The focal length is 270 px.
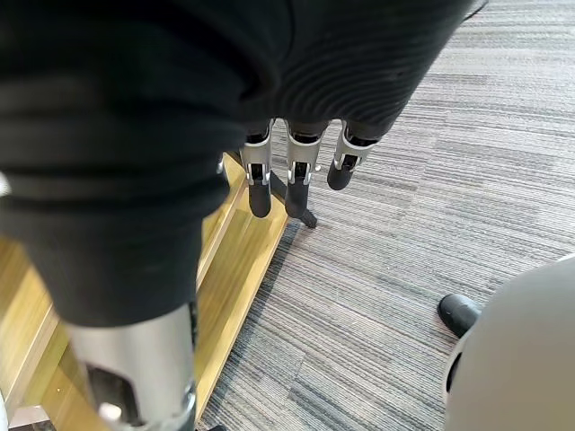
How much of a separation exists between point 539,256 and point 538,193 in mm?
116

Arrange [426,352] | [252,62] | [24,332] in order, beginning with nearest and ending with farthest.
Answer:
1. [252,62]
2. [24,332]
3. [426,352]

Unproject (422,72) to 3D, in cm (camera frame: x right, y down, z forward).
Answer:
(3.4, -3.7, 6.5)

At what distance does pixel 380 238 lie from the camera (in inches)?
22.92

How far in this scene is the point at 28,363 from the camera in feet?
0.866

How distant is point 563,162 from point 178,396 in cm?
69.7

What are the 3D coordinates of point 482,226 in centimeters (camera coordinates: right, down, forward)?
(38.1, 0.3, 51.0)

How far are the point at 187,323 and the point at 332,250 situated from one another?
57.6 cm

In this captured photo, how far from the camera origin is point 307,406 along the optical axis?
21.66 inches

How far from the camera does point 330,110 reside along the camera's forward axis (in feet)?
0.237

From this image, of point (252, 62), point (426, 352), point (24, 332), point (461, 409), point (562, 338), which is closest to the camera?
point (252, 62)

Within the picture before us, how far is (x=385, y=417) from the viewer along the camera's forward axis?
1.609ft

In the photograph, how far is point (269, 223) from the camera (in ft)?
1.931

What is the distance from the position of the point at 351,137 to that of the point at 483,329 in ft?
0.497

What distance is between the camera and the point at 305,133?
112mm

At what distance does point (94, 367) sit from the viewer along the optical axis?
0.171 feet

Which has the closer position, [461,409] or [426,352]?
[461,409]

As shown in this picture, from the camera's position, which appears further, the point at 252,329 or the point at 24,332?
the point at 252,329

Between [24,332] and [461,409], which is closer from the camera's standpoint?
[461,409]

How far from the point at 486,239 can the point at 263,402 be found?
558 mm

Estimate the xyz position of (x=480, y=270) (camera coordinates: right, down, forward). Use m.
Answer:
(0.363, 0.083, 0.493)

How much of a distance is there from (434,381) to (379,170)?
1.413 ft

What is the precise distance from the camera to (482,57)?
1.948 feet
